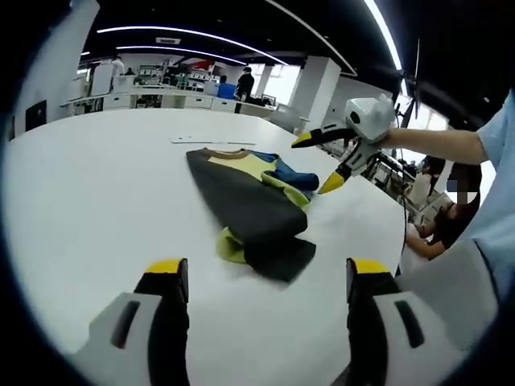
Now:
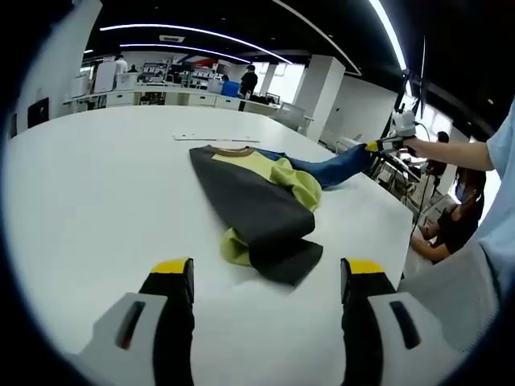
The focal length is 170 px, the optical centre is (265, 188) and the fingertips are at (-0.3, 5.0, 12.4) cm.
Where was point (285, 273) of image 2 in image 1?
[279, 271]
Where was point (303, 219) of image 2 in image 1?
[296, 218]
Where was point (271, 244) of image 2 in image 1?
[265, 242]
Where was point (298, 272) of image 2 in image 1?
[292, 269]
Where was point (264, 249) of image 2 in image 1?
[258, 247]
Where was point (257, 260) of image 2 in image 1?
[252, 257]
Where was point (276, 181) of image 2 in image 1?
[269, 182]
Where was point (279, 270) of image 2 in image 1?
[274, 268]
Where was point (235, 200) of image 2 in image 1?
[230, 201]
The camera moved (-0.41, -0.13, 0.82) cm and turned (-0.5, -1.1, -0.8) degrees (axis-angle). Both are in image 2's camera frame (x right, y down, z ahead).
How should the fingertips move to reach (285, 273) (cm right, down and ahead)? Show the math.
In image 1: (279, 271)
Lens distortion: small
Corrected for the turn = (279, 271) rotated by (0.5, 1.1, 0.8) degrees = (281, 270)
Shift in x = 281 - 285 = -4 px, too small to triangulate
Estimated depth ≈ 17.8 cm
Right of the camera ≈ 2.2 cm
Down from the camera ≈ 9.8 cm
Offset = (right, down, depth) - fingertips = (2.2, 9.8, 17.8) - (-0.3, 5.0, 12.4) = (2.5, 4.8, 5.4) cm
Between the fingers? no
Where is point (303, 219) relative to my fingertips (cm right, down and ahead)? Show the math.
In image 1: (296, 218)
Lens distortion: small
Corrected for the turn = (296, 218) rotated by (0.5, 1.1, 0.8) degrees = (299, 217)
Shift in x = 299 - 303 = -4 px, too small to triangulate
Estimated depth ≈ 21.5 cm
Right of the camera = (x - centre x) × depth / focal length = (303 - 265) × 21.5 / 170 = 4.8 cm
Down from the camera = (y - centre y) × depth / focal length = (219 - 188) × 21.5 / 170 = 3.9 cm
Offset = (right, down, depth) - fingertips = (4.8, 3.9, 21.5) - (-0.3, 5.0, 12.4) = (5.1, -1.1, 9.1) cm
Between the fingers? no
